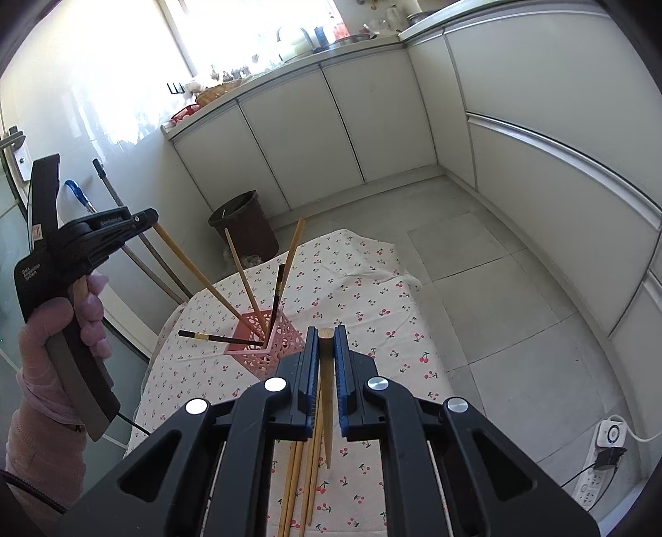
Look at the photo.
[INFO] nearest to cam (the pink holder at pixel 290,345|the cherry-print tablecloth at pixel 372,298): The pink holder.
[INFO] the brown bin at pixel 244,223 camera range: 104cm.
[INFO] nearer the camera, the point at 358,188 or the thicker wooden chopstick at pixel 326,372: The thicker wooden chopstick at pixel 326,372.
